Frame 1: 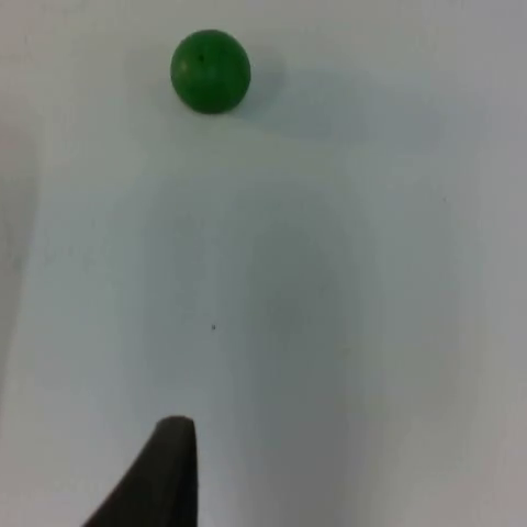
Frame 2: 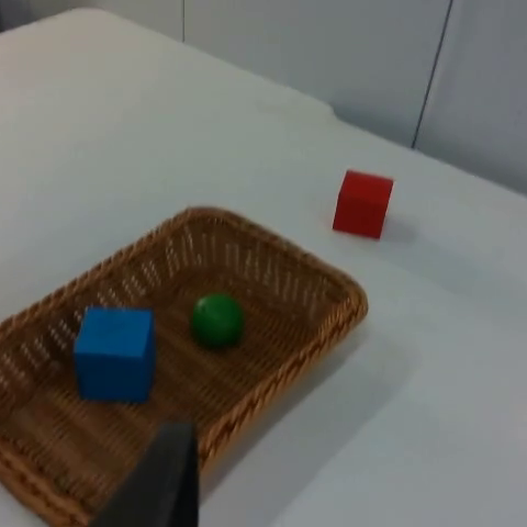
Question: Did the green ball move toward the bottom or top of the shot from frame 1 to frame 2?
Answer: bottom

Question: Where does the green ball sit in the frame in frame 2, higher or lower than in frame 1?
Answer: lower

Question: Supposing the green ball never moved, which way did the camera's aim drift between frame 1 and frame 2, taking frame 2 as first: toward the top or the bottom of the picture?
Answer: the bottom

